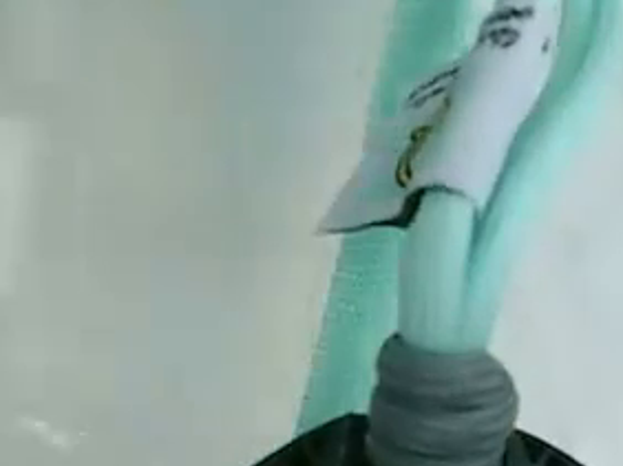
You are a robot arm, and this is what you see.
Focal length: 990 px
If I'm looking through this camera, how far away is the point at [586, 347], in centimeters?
It's 21.9cm away.
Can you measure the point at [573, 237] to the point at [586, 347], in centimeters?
2.6cm or so.
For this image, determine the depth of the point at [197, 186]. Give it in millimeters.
I'd estimate 222mm.
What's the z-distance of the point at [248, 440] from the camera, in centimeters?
Looks like 23.6cm.
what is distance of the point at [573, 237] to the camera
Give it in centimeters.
It's roughly 21.4cm from the lens.
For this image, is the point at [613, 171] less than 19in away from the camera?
Yep.
